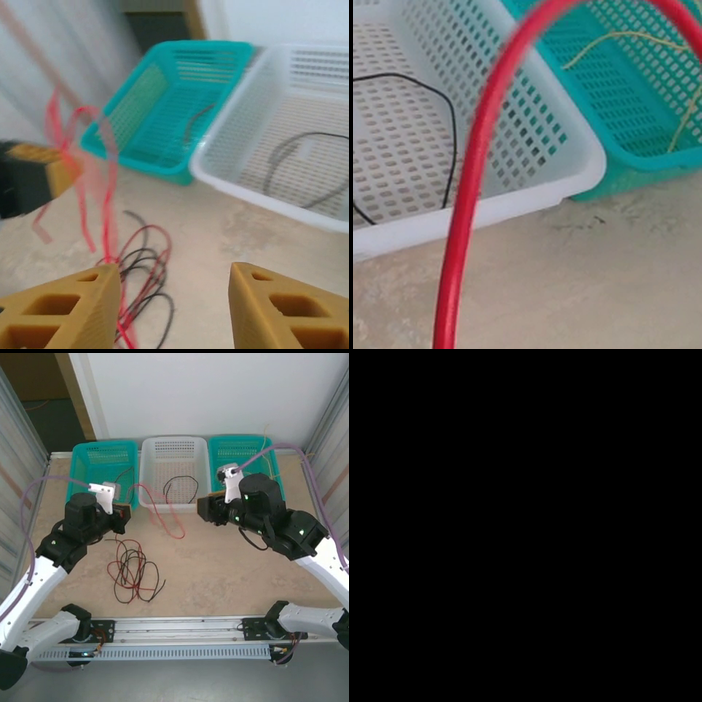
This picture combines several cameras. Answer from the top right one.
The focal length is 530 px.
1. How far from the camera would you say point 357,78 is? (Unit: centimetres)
48.5
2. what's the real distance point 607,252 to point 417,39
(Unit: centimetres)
28.1
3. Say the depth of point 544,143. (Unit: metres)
0.440
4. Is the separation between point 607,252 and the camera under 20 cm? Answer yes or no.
no
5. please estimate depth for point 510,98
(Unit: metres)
0.462
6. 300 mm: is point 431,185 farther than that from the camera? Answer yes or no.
yes
